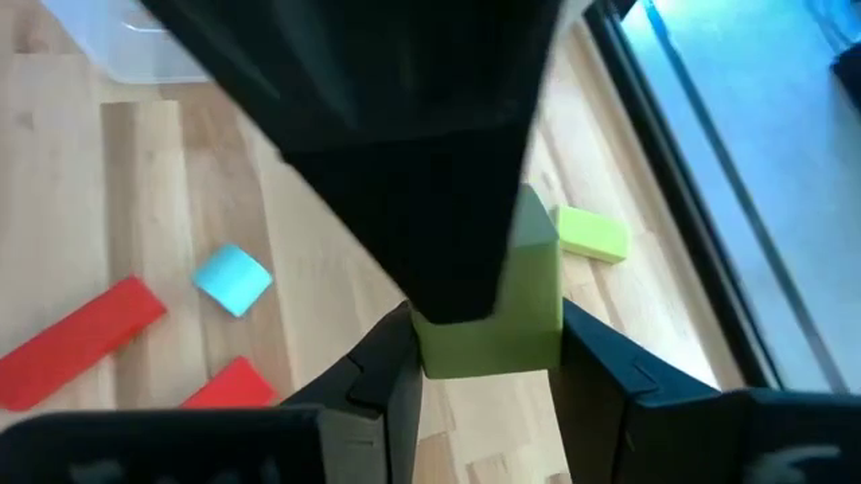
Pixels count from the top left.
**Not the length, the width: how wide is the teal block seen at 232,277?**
Looks like 3 cm.

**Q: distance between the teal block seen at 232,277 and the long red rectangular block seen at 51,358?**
That's roughly 9 cm.

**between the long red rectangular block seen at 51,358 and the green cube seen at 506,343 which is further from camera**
Probably the long red rectangular block.

